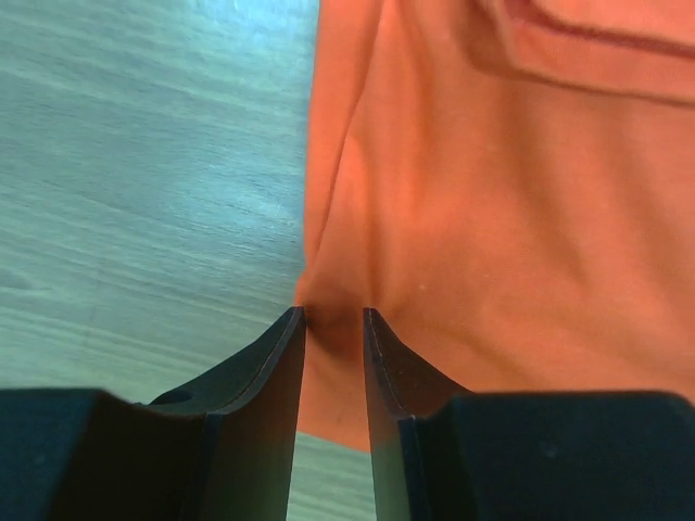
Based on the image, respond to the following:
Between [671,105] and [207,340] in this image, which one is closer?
[671,105]

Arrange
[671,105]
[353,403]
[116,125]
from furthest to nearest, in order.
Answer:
[353,403] > [116,125] > [671,105]

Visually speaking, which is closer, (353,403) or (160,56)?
(160,56)

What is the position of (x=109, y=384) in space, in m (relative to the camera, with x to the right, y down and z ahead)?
(-0.110, 0.054, 0.191)

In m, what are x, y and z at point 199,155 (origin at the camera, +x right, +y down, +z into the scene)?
(-0.053, -0.038, 0.148)

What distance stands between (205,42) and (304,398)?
0.429ft

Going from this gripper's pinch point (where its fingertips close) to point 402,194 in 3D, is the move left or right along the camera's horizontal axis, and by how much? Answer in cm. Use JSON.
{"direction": "right", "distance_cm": 2.3}

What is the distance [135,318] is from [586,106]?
181 mm

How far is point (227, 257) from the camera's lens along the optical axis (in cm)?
16.2

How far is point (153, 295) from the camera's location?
0.562 feet

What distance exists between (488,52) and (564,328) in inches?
3.65

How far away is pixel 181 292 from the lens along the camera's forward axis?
170 millimetres

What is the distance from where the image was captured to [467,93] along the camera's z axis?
0.415 feet

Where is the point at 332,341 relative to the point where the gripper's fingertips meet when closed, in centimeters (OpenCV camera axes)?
(0.0, 0.9, 0.8)

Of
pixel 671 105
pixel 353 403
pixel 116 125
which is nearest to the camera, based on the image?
pixel 671 105

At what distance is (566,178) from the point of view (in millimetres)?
129

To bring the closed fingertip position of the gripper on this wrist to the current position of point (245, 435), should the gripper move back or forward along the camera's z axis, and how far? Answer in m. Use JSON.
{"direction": "back", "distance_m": 0.080}

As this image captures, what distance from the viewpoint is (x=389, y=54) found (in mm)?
125

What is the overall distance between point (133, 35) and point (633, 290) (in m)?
0.181

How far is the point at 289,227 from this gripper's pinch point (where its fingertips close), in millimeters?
37

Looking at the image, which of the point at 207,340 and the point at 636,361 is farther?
the point at 207,340

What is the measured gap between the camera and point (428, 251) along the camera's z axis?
0.471 ft

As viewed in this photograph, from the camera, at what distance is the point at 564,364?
15.0cm

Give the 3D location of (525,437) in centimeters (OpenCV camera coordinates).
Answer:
(1.3, 1.3, 3.1)

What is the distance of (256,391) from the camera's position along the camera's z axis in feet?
0.257

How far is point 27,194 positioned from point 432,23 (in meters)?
0.156

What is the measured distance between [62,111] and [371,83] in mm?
107
